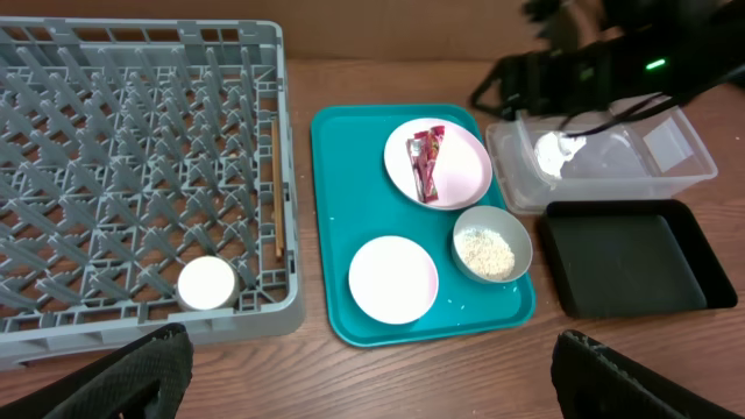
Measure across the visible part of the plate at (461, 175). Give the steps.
Real size ~ 18.3 cm
Edges: (385, 163), (490, 163)
Apparent size = 490 - 385 = 105 px
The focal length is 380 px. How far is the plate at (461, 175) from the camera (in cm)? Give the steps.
Distance from the camera = focal length * real size / apparent size = 380 * 18.3 / 105 = 66.2 cm
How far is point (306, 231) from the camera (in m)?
0.57
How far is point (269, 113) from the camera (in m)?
0.65
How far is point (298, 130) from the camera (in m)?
0.66
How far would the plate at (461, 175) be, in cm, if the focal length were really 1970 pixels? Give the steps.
Distance from the camera = focal length * real size / apparent size = 1970 * 18.3 / 105 = 343.3 cm
